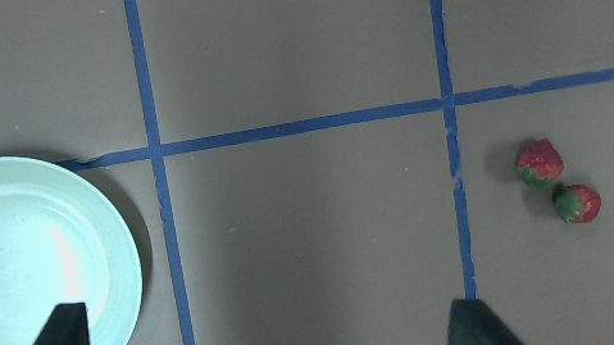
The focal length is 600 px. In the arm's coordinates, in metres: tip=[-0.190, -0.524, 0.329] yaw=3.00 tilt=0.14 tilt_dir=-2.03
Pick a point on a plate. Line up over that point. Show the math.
Plate: pixel (7, 237)
Where the gripper would land: (230, 191)
Gap right in the image ≈ -0.173 m
Gap up in the image ≈ -0.033 m
Image right, in the arm's axes = (cos(yaw), sin(yaw)) = (cos(3.00), sin(3.00)) = (-0.990, 0.141)
Image up, in the arm's axes = (-sin(yaw), cos(yaw)) = (-0.141, -0.990)
Move = gap right × image right + gap up × image up = -0.173 × (-0.990, 0.141) + (-0.033) × (-0.141, -0.990) = (0.176, 0.008) m
Target = tip + move = (-0.190, -0.524) + (0.176, 0.008) = (-0.014, -0.516) m
Distance to move = √(0.176² + 0.008²) = 0.176 m
Lined up before moving (within 0.02 m)? 0.176 ≥ 0.02, so no
